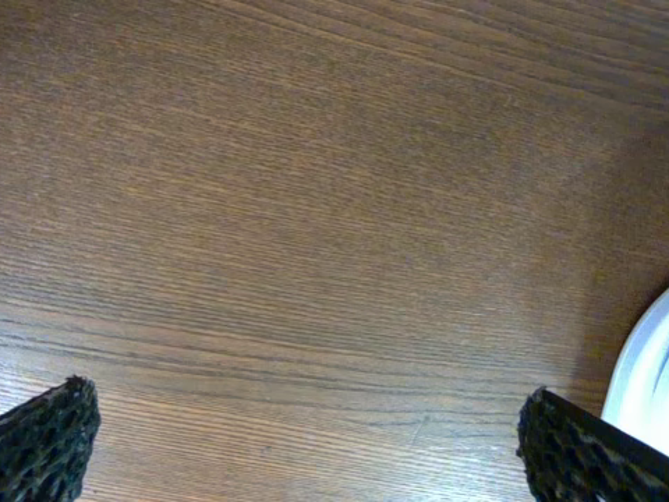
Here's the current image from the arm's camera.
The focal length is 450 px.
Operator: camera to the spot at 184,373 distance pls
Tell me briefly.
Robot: In this image, the depth of the spot at 184,373 is roughly 207mm.
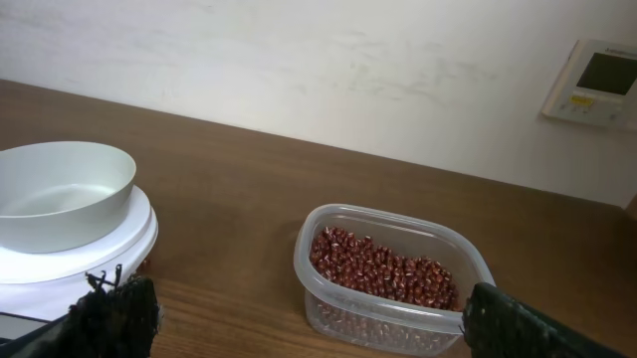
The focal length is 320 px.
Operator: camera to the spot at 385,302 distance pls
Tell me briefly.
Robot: In this image, the depth of the spot at 385,302 is roughly 223mm.
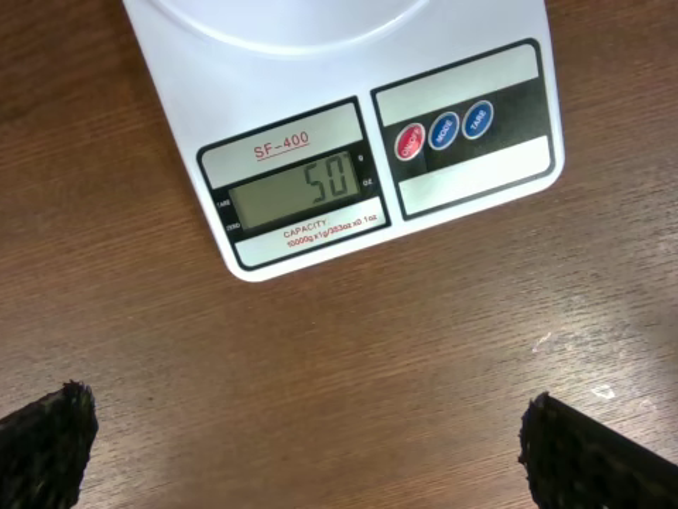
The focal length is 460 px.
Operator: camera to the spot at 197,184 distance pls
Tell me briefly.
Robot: In this image, the depth of the spot at 197,184 is roughly 184mm.
